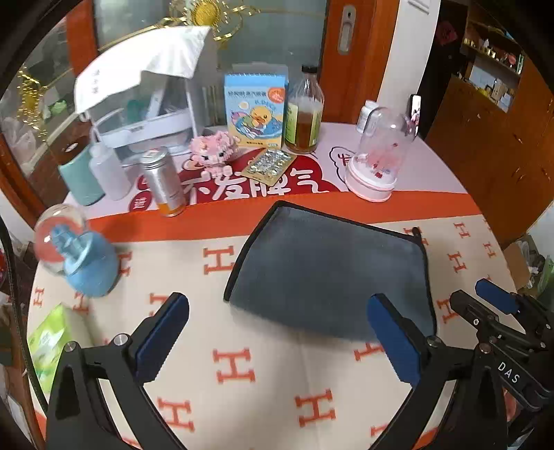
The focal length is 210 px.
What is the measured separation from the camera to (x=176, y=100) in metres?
0.329

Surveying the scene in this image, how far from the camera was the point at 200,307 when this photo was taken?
25.7 cm

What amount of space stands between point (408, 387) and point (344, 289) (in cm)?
18.2

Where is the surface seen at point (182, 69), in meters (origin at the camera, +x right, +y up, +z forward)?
(-0.157, 0.278, 0.253)

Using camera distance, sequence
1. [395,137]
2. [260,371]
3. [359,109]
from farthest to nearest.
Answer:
[359,109], [395,137], [260,371]

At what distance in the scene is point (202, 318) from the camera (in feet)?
0.815

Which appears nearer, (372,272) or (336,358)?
(336,358)

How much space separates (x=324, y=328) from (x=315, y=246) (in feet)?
0.395

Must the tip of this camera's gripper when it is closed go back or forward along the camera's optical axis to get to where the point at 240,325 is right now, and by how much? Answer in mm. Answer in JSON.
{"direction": "forward", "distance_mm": 117}

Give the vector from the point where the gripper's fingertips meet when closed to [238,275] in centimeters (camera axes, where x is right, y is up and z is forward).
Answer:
(-4.4, -1.4, 12.2)

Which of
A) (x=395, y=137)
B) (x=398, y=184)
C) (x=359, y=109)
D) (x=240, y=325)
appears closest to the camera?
(x=240, y=325)

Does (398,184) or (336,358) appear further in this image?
(398,184)

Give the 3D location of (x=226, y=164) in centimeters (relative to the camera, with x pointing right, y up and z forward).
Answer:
(-10.2, 14.6, 42.0)

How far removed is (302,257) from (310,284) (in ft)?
0.139

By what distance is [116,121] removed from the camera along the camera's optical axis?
1.049 ft

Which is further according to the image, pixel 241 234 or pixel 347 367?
pixel 241 234

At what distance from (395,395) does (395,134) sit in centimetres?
39.1

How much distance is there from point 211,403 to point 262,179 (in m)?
0.368

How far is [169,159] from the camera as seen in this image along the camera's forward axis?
0.896 feet

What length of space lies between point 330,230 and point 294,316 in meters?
0.148

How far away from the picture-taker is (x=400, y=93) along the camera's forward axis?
480mm

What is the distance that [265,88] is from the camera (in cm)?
33.7

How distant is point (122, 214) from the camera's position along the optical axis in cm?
33.4

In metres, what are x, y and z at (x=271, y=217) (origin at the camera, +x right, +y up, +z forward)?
(-0.005, 0.025, 0.325)

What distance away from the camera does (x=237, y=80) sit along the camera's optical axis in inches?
12.81

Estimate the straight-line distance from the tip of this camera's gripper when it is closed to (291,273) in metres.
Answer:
0.147

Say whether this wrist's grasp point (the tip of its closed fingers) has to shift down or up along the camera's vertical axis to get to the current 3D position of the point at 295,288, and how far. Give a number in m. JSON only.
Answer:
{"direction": "down", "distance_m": 0.033}
